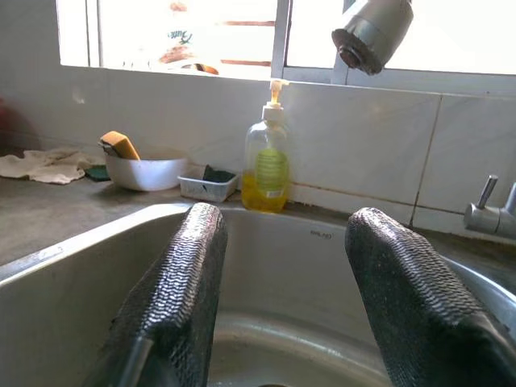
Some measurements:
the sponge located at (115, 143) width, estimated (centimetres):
3.3
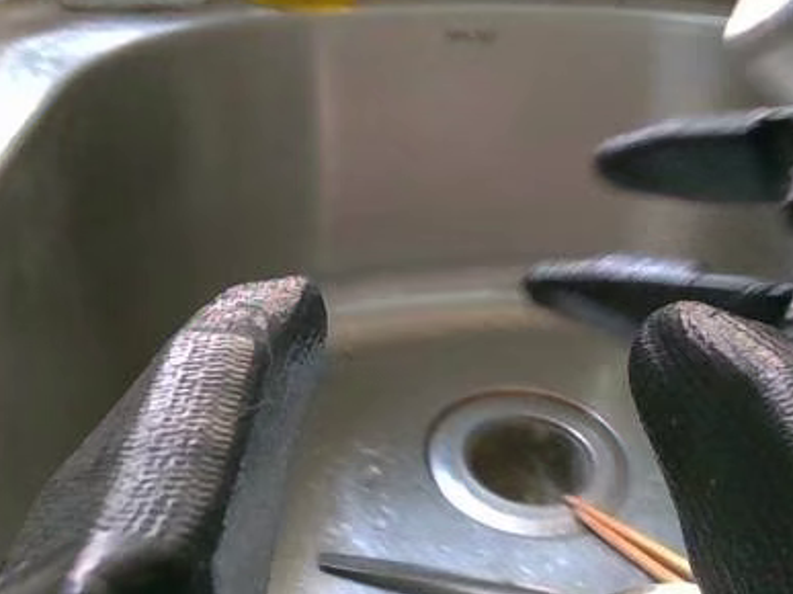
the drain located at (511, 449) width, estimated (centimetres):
10.3
